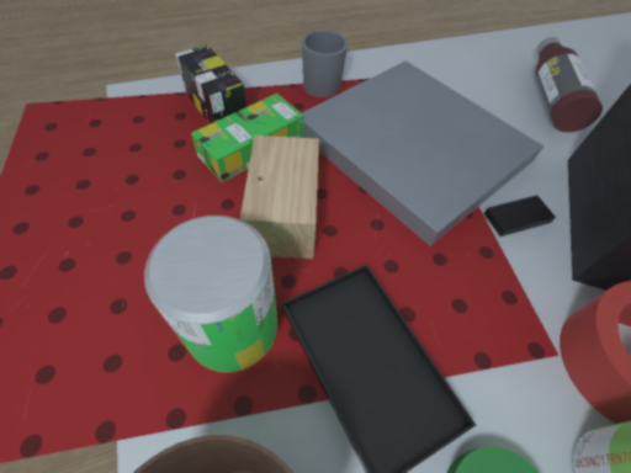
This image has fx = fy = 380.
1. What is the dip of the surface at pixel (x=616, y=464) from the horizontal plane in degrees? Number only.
90
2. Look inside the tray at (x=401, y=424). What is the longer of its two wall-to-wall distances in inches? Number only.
6
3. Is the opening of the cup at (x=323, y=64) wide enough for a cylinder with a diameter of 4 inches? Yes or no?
no
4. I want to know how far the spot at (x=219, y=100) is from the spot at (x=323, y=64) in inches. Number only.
5
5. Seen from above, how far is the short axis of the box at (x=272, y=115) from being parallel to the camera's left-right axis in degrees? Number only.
46
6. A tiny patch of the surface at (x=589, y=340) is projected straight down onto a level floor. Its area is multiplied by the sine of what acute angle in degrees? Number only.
0
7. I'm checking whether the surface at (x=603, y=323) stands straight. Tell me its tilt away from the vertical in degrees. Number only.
88
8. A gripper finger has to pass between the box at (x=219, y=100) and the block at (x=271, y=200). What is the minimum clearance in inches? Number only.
3
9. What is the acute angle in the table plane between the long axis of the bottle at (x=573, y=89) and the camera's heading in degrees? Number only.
3
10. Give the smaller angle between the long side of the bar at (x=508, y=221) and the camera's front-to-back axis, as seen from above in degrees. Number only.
68
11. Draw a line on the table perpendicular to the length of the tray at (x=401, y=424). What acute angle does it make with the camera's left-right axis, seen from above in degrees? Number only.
32
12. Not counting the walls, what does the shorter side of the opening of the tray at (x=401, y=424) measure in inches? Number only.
3
